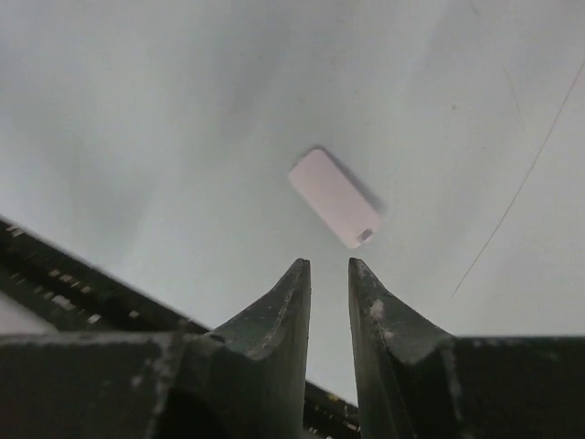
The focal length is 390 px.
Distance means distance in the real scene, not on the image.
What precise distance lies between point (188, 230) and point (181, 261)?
2.2 cm

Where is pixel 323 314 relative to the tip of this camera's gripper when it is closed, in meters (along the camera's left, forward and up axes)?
(-0.006, 0.101, -0.043)

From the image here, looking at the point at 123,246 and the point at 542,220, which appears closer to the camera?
the point at 542,220

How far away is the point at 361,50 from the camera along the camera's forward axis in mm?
224

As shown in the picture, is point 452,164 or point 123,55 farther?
point 123,55

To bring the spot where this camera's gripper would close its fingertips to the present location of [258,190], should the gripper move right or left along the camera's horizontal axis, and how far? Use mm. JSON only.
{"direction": "left", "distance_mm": 35}

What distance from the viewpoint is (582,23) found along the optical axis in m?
0.196

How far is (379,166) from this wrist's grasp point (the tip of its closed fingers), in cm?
10.2

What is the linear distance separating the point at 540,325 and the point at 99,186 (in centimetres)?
29.3

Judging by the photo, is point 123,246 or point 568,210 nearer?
point 568,210

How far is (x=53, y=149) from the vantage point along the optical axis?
27.5 cm

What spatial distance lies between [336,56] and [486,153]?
4.07 inches

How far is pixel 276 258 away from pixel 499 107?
159 millimetres

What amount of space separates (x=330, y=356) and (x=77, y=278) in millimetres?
185

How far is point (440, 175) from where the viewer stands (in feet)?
0.732

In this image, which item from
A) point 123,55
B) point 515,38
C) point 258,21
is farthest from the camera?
point 123,55

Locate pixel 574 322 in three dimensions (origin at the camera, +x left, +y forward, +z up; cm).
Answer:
(-16.8, 21.7, -6.1)

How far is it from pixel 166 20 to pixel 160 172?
9.2cm

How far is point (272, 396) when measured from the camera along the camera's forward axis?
0.180ft

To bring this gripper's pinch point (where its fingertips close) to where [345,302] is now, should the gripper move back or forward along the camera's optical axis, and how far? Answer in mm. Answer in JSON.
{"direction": "forward", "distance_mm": 97}

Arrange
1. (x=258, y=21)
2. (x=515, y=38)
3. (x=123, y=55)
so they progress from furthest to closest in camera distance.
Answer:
1. (x=123, y=55)
2. (x=258, y=21)
3. (x=515, y=38)

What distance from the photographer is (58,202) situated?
280mm

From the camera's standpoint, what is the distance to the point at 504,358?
3.2cm

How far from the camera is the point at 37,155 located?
0.278 m

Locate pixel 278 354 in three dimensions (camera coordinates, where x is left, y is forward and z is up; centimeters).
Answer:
(0.2, 6.2, -2.1)

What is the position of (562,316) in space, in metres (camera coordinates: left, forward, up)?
(-0.161, 0.218, -0.058)

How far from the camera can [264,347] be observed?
6.6 centimetres
